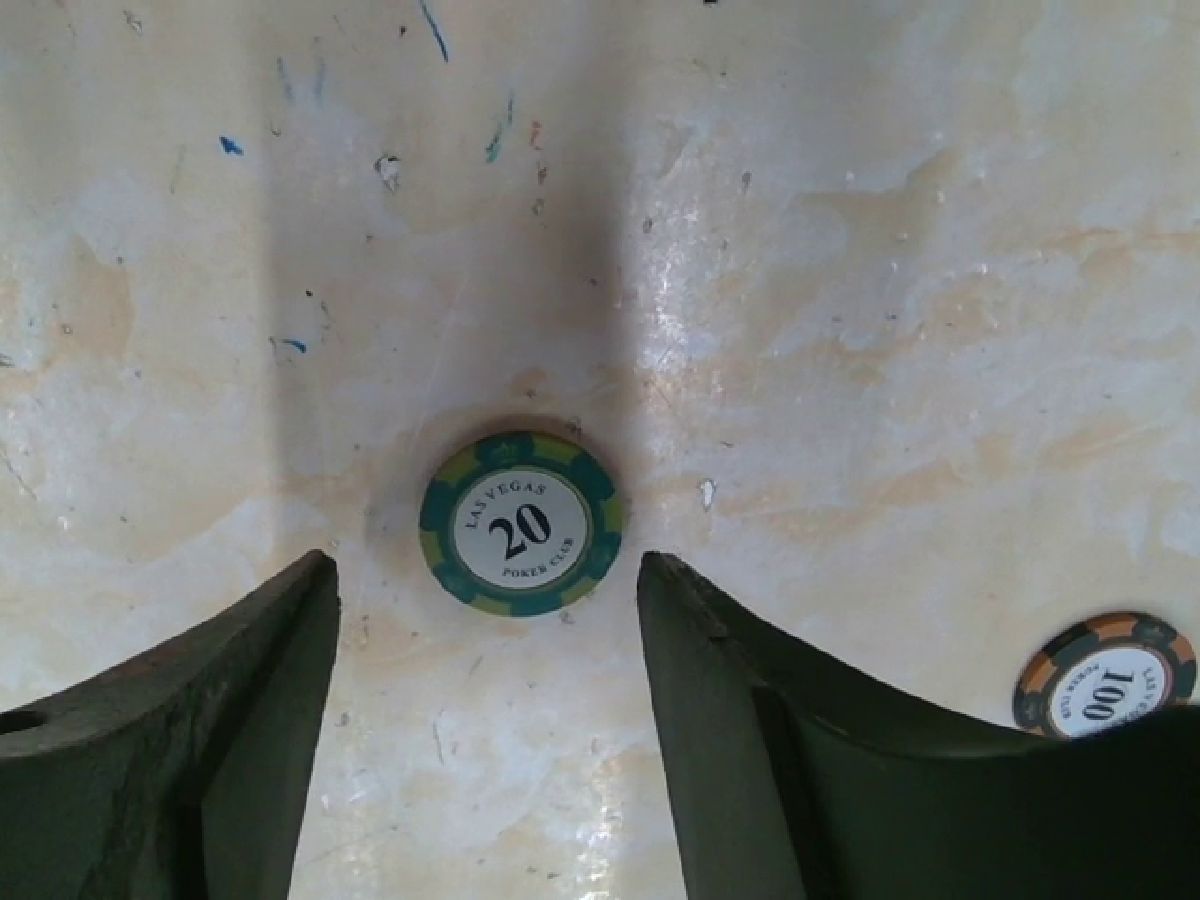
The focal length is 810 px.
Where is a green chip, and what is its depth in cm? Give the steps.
Pixel: (522, 510)
Edge pixels: (420, 524), (623, 524)
Size in the image = 623 - 420 = 203 px
Real size ≈ 4.0 cm
Distance from the camera = focal length · real size / size in the image = 810 · 4.0 / 203 = 16.0 cm
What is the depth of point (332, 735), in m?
0.18
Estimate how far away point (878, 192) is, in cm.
14.0
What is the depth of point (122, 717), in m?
0.07
